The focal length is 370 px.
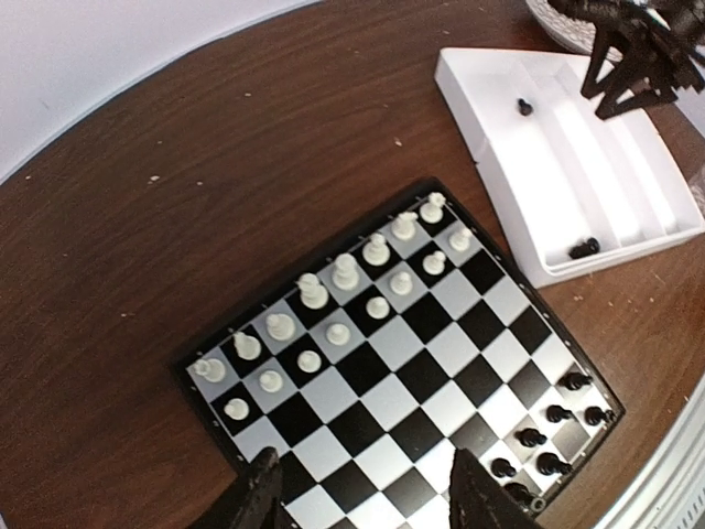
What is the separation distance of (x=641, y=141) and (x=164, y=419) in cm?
61.5

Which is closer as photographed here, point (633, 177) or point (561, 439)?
point (561, 439)

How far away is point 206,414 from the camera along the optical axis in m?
0.251

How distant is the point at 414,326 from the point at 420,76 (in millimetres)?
295

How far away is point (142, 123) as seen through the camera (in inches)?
13.98

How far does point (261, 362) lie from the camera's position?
26.6 centimetres

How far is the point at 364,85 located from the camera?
0.379 meters

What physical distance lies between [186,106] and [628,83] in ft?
1.456

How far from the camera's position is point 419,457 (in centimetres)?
24.8

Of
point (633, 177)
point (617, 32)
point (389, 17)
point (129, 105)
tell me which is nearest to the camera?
point (617, 32)

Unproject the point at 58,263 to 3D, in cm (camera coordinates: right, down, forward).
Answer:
(-31.5, -1.2, 29.8)

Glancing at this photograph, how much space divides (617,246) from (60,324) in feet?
1.785

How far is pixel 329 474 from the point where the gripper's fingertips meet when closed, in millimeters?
176

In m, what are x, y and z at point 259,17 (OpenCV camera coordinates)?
(-0.148, -0.373, 0.433)

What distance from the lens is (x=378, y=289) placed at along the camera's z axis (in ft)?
0.942

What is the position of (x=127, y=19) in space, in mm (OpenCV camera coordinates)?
(-291, -318, 321)

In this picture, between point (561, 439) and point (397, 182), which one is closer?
point (561, 439)

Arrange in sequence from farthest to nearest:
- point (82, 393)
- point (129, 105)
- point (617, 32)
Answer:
point (129, 105) > point (82, 393) > point (617, 32)

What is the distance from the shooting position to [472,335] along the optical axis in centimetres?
27.9

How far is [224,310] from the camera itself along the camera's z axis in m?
0.294

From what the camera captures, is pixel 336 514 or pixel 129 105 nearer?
pixel 336 514

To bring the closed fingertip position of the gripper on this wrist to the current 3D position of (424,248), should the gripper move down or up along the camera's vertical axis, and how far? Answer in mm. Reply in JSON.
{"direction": "up", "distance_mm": 75}

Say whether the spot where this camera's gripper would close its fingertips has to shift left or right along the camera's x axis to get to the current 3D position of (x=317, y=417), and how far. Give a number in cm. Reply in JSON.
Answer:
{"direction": "left", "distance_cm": 3.3}

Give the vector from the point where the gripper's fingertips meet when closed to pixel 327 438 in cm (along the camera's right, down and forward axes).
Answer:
(-2.6, 6.4, 15.8)

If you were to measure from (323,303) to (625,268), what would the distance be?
0.312 m

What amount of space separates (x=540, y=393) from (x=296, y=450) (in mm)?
195

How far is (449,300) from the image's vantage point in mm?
288
